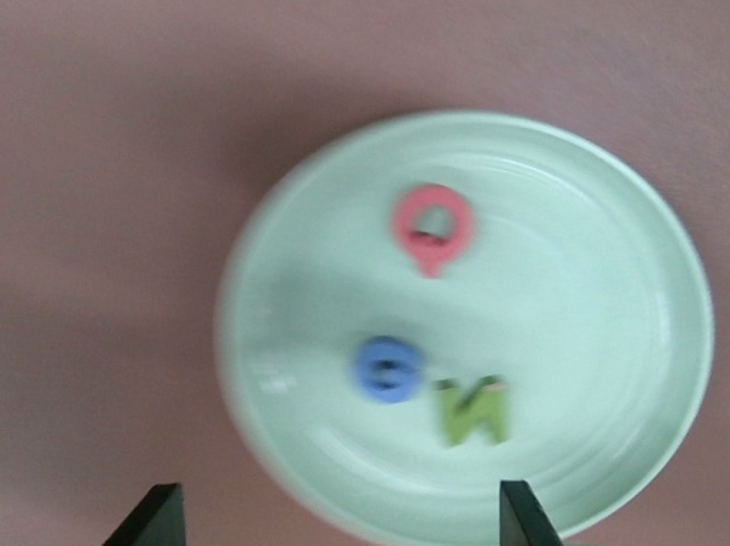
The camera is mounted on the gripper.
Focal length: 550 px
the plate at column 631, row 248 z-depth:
21.9 centimeters.
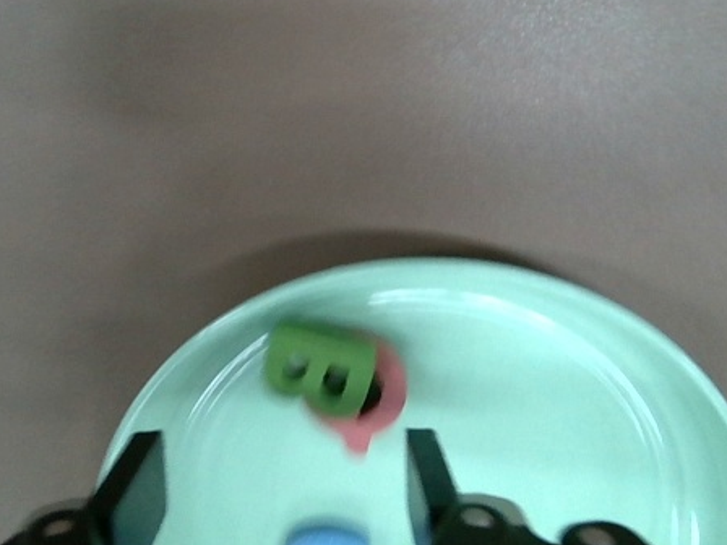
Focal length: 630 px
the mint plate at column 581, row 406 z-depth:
20.3 centimeters.
